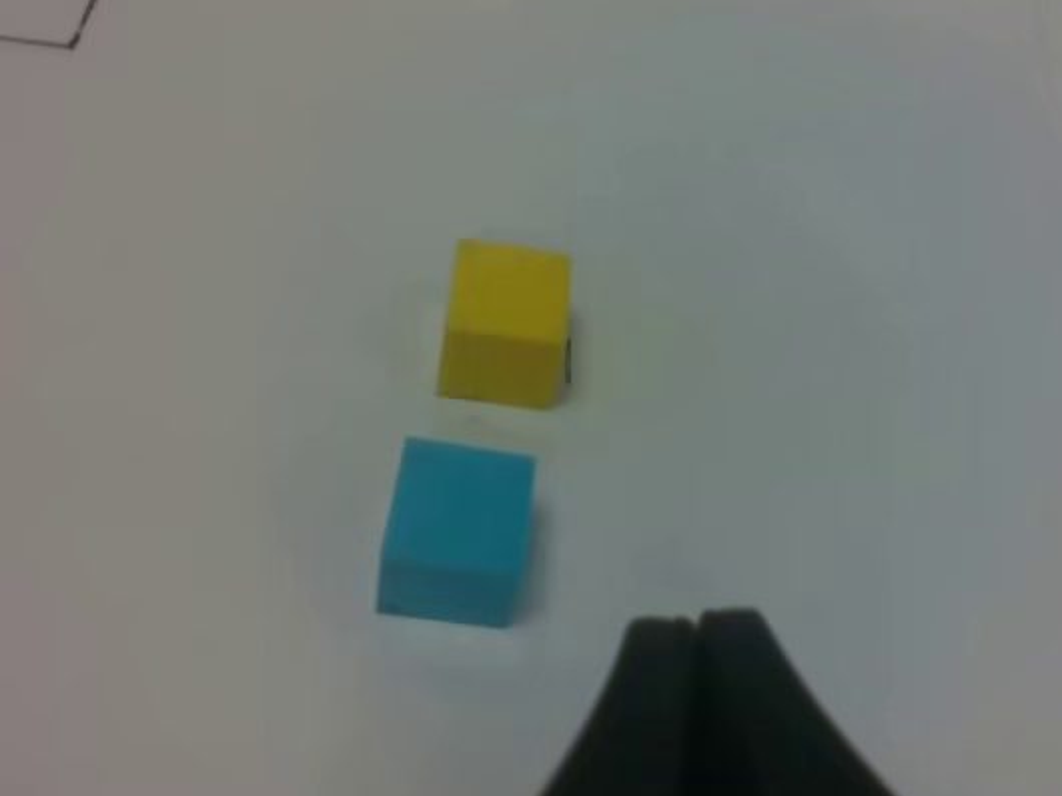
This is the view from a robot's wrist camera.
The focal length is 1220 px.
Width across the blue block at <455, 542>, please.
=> ~4.1 cm.
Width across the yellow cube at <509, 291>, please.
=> ~3.9 cm.
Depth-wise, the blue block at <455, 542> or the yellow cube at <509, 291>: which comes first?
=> The blue block.
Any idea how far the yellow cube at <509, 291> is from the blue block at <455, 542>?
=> ~9.4 cm.
